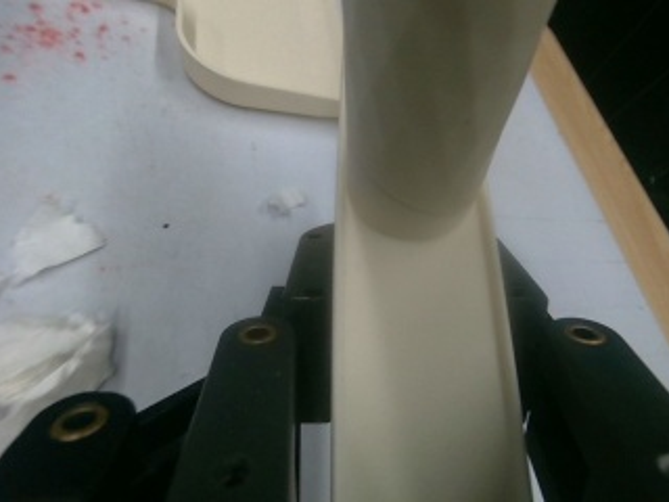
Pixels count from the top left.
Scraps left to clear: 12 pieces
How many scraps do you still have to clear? I still have 12 pieces to clear.
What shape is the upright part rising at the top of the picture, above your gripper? Roughly cylindrical
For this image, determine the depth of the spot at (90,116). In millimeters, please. 206 mm
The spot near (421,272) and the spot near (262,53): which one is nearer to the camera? The spot near (421,272)
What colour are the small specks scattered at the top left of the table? The small specks are red.
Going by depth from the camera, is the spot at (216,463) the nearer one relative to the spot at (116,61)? Yes
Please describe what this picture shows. Your black gripper is around a cream plastic object above a pale tabletop with crumpled white scraps and some scattered specks.
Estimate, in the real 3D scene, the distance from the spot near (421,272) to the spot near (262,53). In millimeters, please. 221 mm
